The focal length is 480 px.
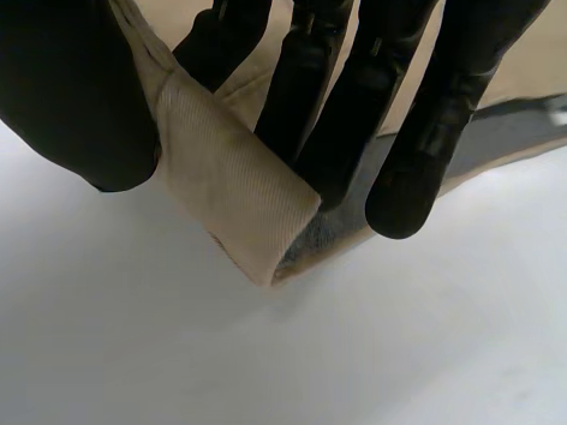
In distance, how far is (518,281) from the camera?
9.03 inches

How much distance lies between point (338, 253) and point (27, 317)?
0.120 meters

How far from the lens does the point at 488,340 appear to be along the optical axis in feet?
0.693

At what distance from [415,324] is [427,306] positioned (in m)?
0.010

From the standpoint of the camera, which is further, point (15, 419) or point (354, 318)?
point (354, 318)

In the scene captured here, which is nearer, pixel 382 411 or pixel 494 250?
pixel 382 411

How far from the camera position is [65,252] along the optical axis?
16.9 centimetres

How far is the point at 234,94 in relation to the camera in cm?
19.9

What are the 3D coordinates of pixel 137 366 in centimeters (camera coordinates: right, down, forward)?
(-5.2, 5.5, 16.5)

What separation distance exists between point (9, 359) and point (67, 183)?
0.219 feet

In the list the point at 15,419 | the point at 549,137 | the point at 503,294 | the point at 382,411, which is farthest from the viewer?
the point at 549,137

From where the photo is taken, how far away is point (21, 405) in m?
0.153

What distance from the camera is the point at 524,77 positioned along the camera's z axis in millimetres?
274

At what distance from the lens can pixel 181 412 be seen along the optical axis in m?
0.165

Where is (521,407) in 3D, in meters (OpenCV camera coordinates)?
(0.102, 0.084, 0.207)

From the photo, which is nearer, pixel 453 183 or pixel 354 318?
pixel 354 318

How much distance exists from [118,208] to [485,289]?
6.49 inches

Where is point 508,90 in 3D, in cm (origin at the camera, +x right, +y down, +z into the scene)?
(12.3, -6.7, 26.8)

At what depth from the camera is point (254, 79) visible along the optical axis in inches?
7.99

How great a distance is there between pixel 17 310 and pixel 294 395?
0.345 ft

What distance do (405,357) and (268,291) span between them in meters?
0.063

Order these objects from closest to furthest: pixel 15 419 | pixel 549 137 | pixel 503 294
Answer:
pixel 15 419 < pixel 503 294 < pixel 549 137

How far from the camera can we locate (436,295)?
0.208 meters
